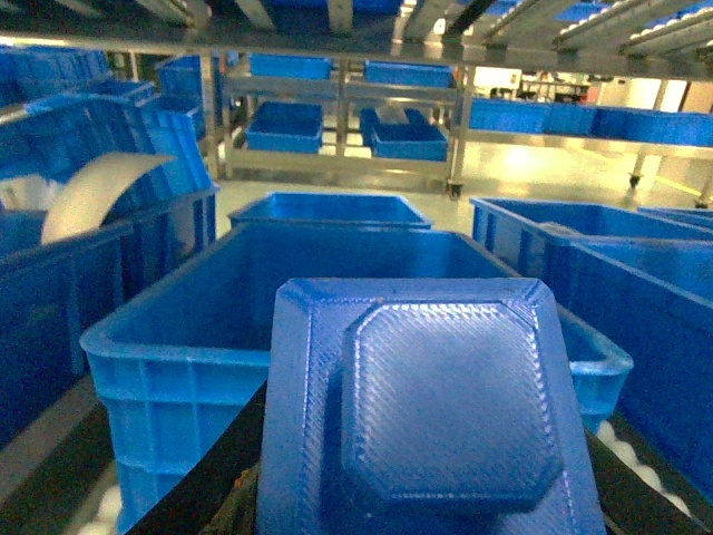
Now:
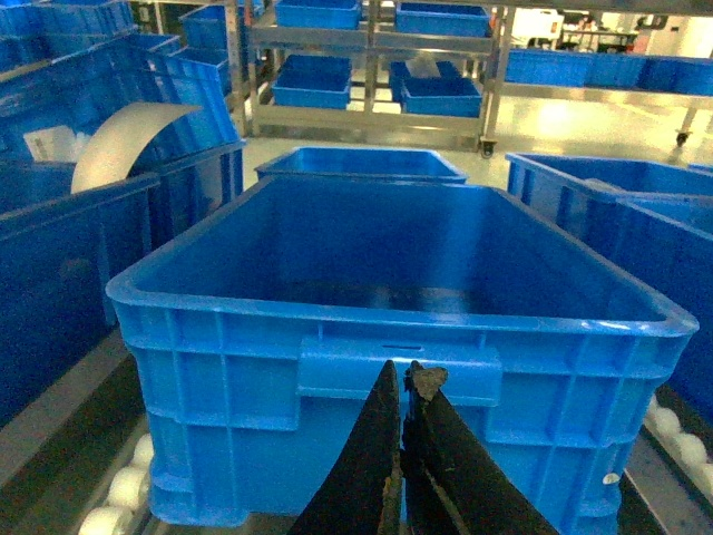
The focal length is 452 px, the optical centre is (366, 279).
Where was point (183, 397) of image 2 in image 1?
[154, 446]
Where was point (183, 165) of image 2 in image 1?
[156, 212]
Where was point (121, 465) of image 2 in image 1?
[87, 518]
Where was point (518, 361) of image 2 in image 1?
hidden
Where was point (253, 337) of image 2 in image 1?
[224, 385]
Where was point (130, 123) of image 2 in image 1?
[105, 173]
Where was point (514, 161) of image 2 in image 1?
[477, 205]
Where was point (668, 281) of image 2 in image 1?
[619, 320]
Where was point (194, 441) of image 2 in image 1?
[163, 491]
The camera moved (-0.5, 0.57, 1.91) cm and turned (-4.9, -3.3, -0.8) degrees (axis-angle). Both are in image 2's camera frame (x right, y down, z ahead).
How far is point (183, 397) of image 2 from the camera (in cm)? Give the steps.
Match in image 1: (154, 446)
Lens distortion: small
Corrected for the turn = (154, 446) rotated by (4.9, 3.3, 0.8) degrees = (188, 397)
Parallax in x = 188 - 183 = 5 px, too small to triangulate
Depth by eye ≈ 24.5 cm
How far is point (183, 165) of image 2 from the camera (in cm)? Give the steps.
Match in image 1: (156, 212)
Lens distortion: small
Corrected for the turn = (156, 212) rotated by (4.9, 3.3, 0.8) degrees = (185, 171)
Parallax in y = 171 - 165 = 6 px, too small to triangulate
Depth by eye ≈ 68.3 cm
